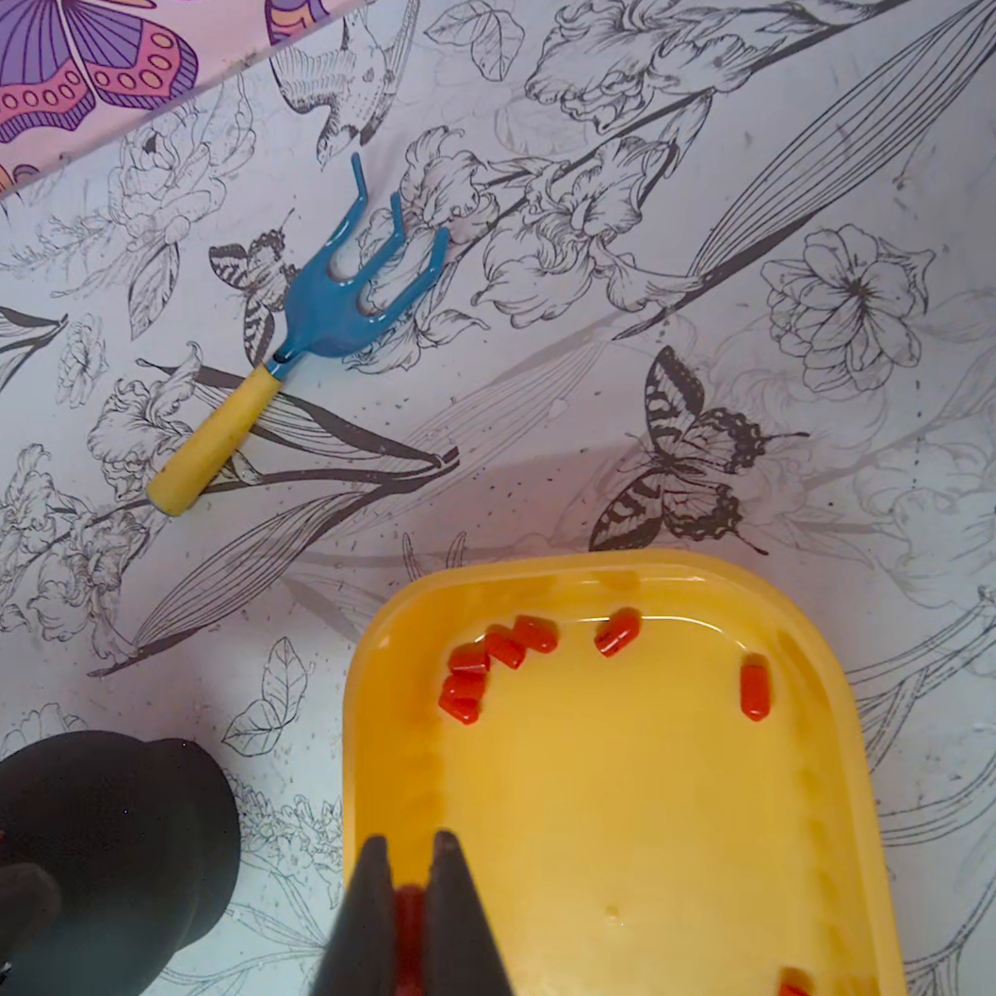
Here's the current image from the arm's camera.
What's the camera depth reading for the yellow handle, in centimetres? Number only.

36.7

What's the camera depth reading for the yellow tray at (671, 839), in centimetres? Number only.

24.3

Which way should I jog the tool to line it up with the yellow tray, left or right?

right

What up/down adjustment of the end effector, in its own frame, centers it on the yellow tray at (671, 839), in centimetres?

down by 12.5

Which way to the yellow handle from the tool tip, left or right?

left

